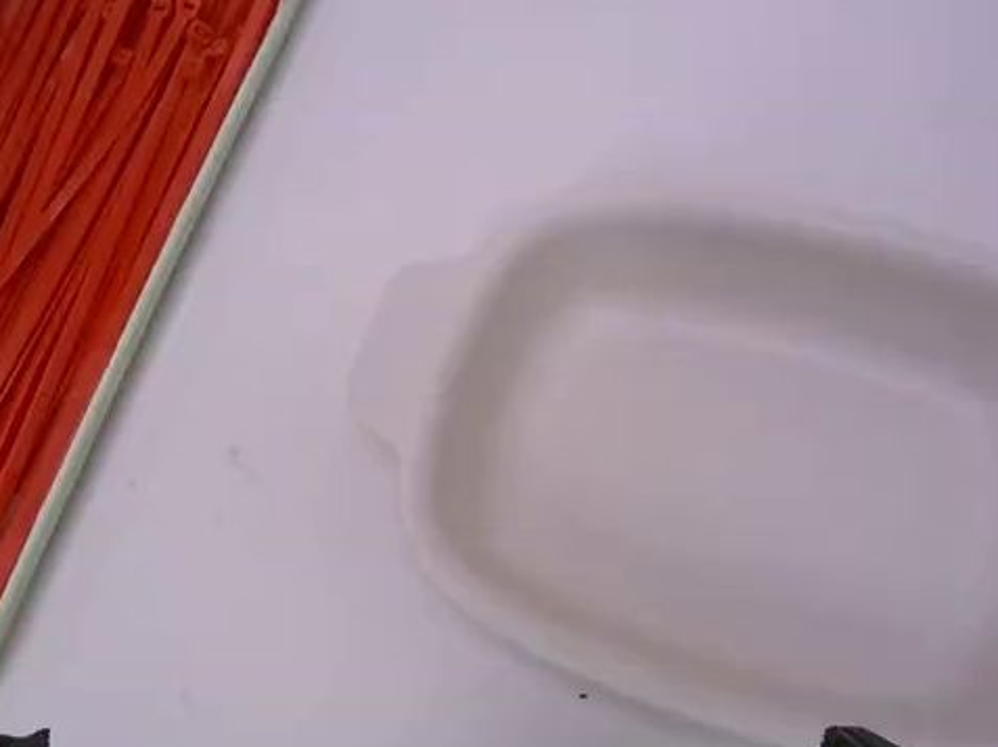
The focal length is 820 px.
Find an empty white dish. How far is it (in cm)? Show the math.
Pixel: (752, 471)
Edge pixels: (719, 216), (719, 725)
Span in pixels = 725 - 216 = 509 px
True span ≈ 14.6 cm
Distance from the camera = focal length · true span / span in pixels = 820 · 14.6 / 509 = 23.5 cm
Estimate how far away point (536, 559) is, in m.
0.26
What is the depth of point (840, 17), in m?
0.30
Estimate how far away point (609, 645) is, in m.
0.23
